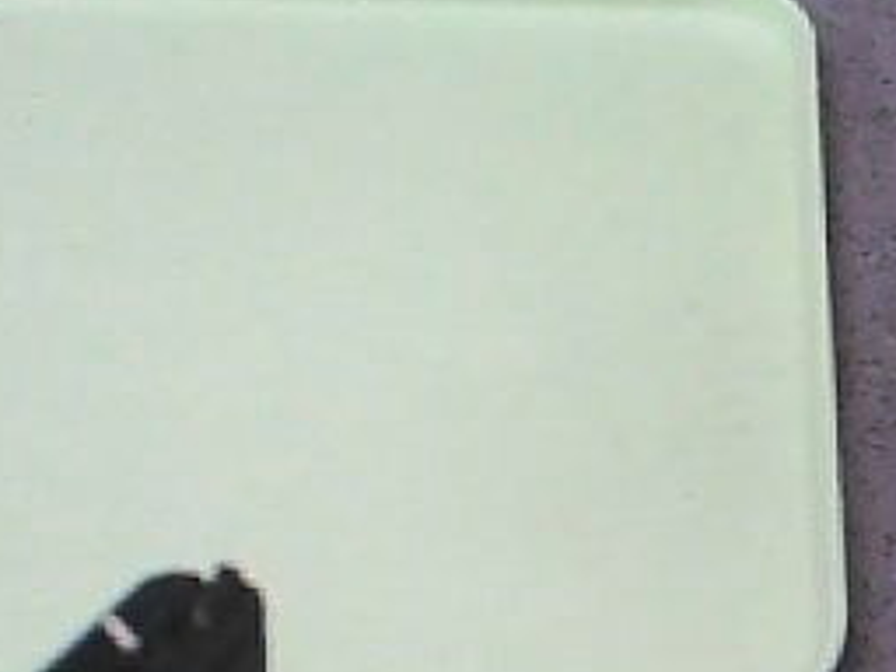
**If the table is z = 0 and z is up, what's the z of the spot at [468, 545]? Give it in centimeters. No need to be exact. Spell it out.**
Zero centimetres.

